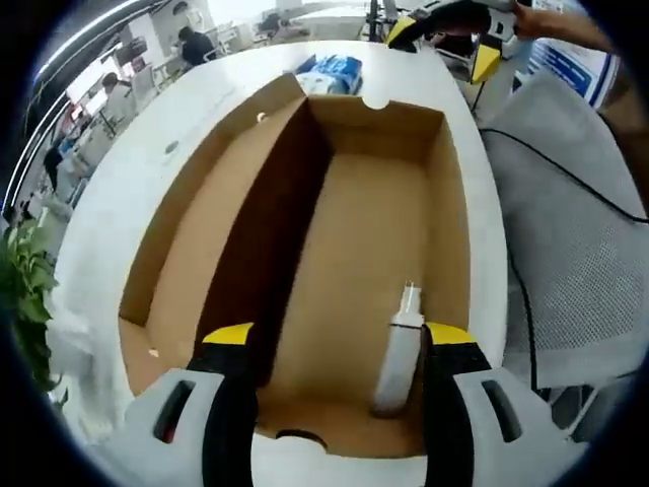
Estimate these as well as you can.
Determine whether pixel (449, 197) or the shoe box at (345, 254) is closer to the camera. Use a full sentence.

Of pixel (449, 197) and the shoe box at (345, 254), the shallower in depth is pixel (449, 197).

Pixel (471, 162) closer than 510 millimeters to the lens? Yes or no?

yes

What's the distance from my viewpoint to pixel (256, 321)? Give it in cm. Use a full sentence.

The range from the camera to pixel (256, 321) is 17.1 centimeters.

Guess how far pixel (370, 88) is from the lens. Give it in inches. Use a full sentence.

The camera is separated from pixel (370, 88) by 14.3 inches.

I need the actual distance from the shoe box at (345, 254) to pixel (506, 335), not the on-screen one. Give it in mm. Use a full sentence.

The distance from the shoe box at (345, 254) to pixel (506, 335) is 212 millimeters.

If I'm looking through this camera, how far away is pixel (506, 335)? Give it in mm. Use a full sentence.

Pixel (506, 335) is at a depth of 164 millimeters.

